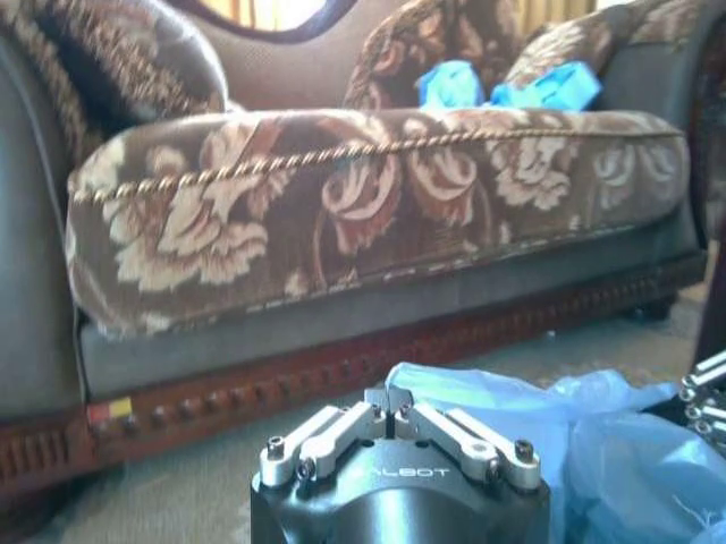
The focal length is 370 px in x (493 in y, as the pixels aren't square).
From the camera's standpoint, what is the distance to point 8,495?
1.700ft

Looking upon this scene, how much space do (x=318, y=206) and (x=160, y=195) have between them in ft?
0.69

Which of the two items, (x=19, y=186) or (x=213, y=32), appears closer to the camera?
(x=19, y=186)

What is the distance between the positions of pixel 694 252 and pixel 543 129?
75.1 cm

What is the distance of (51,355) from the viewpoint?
1.686 ft

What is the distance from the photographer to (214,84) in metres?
0.68

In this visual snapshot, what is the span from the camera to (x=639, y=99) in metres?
1.02

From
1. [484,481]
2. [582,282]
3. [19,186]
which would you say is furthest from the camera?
[582,282]

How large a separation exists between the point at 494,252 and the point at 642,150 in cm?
46.1

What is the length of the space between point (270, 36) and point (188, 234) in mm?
1078

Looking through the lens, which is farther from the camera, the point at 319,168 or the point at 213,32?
the point at 213,32

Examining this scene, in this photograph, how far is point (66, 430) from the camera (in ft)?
1.77

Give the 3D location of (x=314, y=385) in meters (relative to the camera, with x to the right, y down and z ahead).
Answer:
(-0.100, 0.154, 0.685)

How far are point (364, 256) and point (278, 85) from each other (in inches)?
36.62

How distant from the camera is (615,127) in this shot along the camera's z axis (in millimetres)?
826

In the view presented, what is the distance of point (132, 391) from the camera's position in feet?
1.88

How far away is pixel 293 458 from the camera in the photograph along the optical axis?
12.7cm

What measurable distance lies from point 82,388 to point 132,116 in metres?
0.32

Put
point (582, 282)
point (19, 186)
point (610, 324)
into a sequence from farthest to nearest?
1. point (610, 324)
2. point (582, 282)
3. point (19, 186)

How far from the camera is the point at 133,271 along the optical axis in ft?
1.54

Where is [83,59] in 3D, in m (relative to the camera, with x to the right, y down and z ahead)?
(-0.425, -0.241, 0.548)

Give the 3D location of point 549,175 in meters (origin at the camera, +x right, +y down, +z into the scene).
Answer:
(0.358, -0.148, 0.730)
